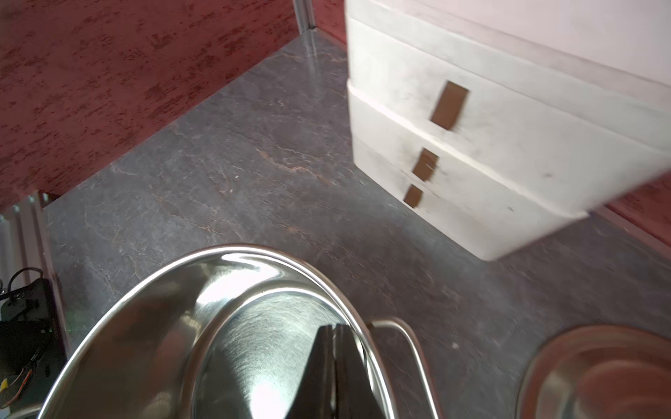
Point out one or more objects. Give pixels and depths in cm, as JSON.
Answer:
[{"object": "pot", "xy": [145, 290], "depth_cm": 20.7}, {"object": "white three-drawer box", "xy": [490, 145], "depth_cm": 20.4}]

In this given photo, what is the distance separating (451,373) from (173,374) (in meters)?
0.34

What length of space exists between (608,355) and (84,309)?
28.40 inches

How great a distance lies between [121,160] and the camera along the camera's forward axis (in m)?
0.50

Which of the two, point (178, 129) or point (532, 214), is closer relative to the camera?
point (532, 214)

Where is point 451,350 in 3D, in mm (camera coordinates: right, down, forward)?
(152, 172, 296)

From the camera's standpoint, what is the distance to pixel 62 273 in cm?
40.7

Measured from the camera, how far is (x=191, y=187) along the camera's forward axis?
17.74 inches

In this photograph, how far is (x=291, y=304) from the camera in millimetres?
340

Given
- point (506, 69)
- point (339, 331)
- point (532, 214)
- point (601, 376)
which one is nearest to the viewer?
point (339, 331)

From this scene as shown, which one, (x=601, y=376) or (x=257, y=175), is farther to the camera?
(x=257, y=175)

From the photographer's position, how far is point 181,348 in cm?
29.1

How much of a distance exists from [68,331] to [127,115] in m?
0.40

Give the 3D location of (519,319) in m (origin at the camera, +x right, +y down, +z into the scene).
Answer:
(0.242, 0.137, 0.301)

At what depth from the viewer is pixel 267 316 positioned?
33.8 cm

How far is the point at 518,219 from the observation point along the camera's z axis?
235 millimetres

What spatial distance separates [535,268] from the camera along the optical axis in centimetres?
32.2

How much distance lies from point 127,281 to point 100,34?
41.1cm
